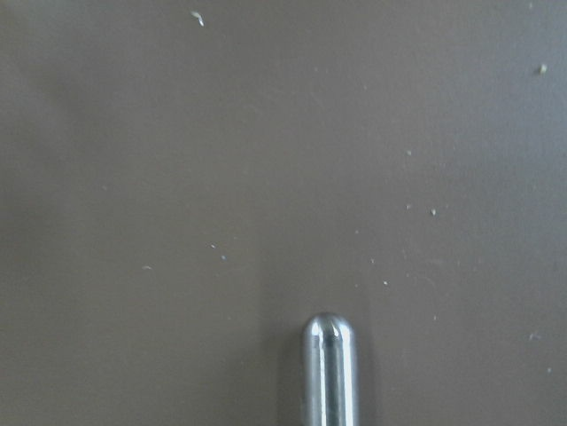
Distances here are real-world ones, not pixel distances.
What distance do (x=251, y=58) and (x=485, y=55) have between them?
147 millimetres

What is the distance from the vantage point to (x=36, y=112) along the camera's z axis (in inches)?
9.11

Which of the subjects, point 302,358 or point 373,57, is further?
point 373,57

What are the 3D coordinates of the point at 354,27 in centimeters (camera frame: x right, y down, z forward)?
(4.4, -11.5, 25.4)

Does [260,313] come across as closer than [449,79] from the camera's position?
Yes

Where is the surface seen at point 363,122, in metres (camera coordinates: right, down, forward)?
(0.047, -0.055, 0.246)

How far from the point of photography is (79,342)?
217 mm

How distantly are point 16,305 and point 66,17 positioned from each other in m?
0.166

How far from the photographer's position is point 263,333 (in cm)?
22.5

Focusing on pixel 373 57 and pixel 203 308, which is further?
pixel 373 57

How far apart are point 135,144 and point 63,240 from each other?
0.065m

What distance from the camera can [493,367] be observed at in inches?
9.14

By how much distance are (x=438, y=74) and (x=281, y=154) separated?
111mm

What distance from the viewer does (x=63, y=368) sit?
0.214m

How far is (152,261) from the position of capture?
0.739ft

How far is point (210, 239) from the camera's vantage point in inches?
9.02

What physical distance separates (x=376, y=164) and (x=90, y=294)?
0.574 ft

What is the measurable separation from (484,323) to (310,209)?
118 millimetres

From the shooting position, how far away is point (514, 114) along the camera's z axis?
25.4 centimetres

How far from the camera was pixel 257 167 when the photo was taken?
0.777ft

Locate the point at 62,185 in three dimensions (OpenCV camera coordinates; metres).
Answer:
(-0.122, -0.016, 0.227)
